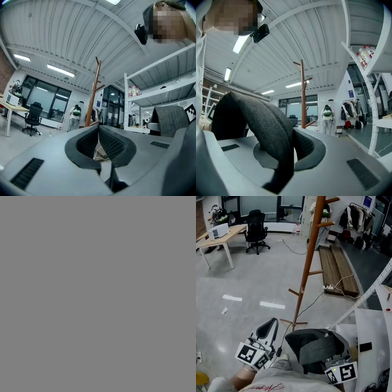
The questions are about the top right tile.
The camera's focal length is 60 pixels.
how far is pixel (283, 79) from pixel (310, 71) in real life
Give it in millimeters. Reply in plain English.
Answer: The estimated distance from pixel (283, 79) to pixel (310, 71) is 1337 millimeters.
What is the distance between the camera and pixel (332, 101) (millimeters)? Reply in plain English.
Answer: Looking through the camera, pixel (332, 101) is about 2776 millimeters away.
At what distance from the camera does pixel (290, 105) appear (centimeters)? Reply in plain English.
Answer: The range from the camera to pixel (290, 105) is 492.7 centimeters.
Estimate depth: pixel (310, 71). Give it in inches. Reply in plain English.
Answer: The depth of pixel (310, 71) is 85.6 inches.
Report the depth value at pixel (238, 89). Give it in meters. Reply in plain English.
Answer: Measured from the camera, pixel (238, 89) is 3.087 meters away.
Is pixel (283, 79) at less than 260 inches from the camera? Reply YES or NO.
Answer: YES.
